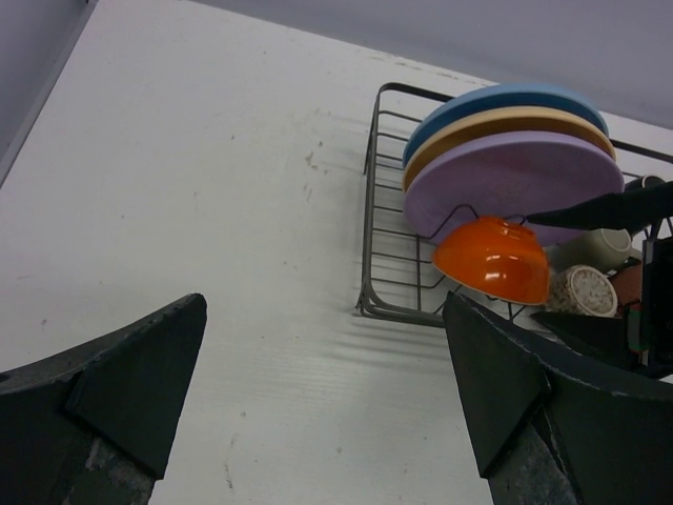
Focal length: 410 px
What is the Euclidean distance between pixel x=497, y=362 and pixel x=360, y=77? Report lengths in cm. Roughly 55.5 centimeters
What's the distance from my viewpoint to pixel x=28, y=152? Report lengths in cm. Roughly 41.9 centimeters
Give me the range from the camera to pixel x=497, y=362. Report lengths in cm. Roughly 10.4 centimeters
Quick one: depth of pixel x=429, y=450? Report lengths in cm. Roughly 39.0 centimeters
